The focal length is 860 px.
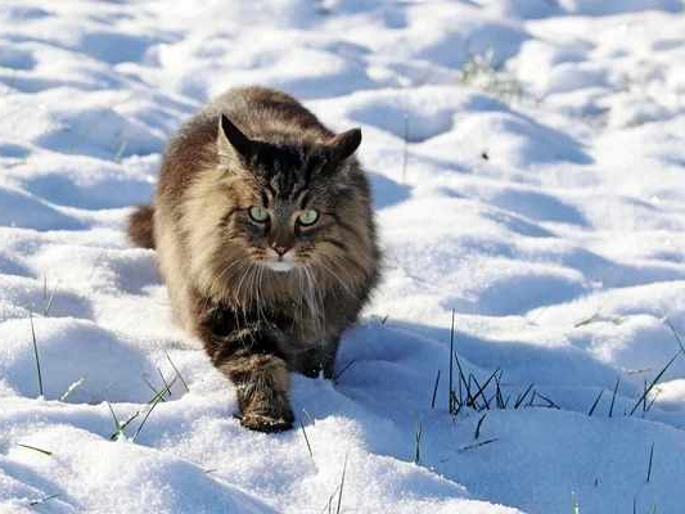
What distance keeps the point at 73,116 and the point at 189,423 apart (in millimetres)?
2947

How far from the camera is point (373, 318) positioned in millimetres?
3500

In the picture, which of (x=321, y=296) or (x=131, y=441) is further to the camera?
(x=321, y=296)

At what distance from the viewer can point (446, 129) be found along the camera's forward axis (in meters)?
5.48

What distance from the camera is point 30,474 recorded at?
1941 mm

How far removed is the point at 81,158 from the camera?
442 centimetres

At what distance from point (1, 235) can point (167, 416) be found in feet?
5.10

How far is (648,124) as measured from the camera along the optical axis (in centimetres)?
574

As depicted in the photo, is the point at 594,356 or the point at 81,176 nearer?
the point at 594,356

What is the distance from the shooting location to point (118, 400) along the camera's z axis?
2.58 meters

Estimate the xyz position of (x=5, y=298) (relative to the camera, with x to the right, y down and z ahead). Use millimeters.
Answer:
(-1166, 145, 2970)

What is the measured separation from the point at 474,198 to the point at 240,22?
279cm

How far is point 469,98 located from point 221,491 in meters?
4.10

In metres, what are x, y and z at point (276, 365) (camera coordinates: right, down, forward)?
(-0.21, 0.34, 2.72)

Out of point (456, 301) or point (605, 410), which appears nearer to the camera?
point (605, 410)

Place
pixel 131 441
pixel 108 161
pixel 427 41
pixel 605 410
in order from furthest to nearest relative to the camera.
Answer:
pixel 427 41, pixel 108 161, pixel 605 410, pixel 131 441

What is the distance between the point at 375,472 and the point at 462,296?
1.75m

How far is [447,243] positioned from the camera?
162 inches

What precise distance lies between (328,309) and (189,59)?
341cm

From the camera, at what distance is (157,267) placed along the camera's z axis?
12.1ft

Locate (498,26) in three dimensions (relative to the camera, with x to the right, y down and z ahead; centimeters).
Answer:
(121, -180, 675)

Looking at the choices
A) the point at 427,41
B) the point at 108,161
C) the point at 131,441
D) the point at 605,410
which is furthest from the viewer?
the point at 427,41

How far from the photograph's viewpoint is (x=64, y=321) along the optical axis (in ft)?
8.80
